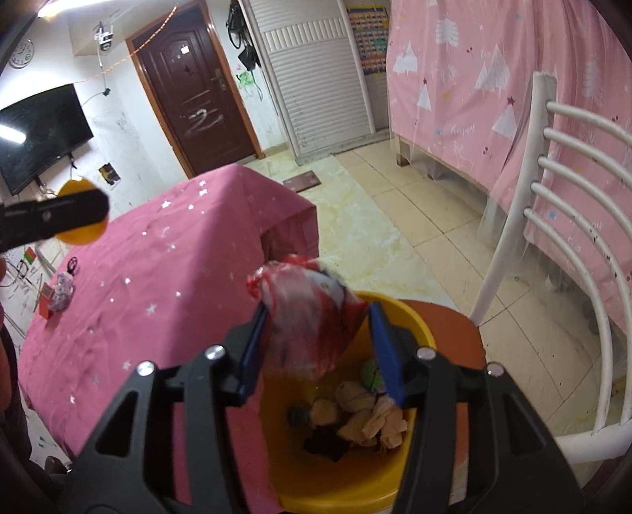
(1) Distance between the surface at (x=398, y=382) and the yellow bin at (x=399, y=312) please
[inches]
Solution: 6.9 in
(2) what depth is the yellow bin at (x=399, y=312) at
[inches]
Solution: 9.1 in
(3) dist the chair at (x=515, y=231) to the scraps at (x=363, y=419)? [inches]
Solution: 13.4 in
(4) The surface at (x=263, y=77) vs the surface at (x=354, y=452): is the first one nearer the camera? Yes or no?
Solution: No
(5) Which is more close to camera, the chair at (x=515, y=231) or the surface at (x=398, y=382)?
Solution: The surface at (x=398, y=382)
